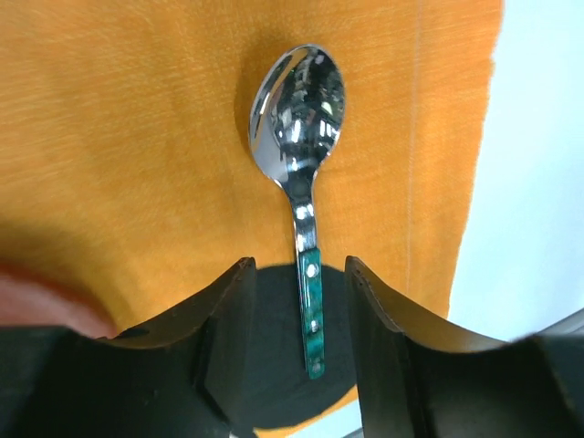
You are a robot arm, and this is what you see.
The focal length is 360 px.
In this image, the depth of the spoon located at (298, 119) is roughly 14 cm.
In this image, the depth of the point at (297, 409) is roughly 27 cm.
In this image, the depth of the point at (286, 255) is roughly 19 cm.
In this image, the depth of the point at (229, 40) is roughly 13 cm.
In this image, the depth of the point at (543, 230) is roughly 28 cm.
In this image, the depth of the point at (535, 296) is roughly 34 cm.
